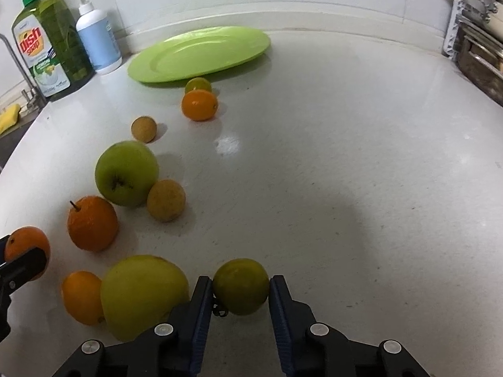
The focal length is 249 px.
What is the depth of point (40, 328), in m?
0.14
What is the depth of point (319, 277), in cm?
14.3
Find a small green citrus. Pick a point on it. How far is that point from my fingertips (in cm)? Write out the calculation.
Where the fingertips would meet: at (241, 284), depth ≈ 12.9 cm
Small green citrus: at (241, 286), depth ≈ 11.1 cm
Ahead = object depth - fingertip depth = 11.1 - 12.9 = -1.8 cm
Right of the fingertips ≈ 0.0 cm
Down from the fingertips ≈ -0.4 cm
Total distance = √(ahead² + right² + down²) = √((-1.8)² + 0.0² + (-0.4)²) = 1.8 cm
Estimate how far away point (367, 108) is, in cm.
22.6
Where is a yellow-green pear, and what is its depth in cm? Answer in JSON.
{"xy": [144, 295], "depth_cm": 10.6}
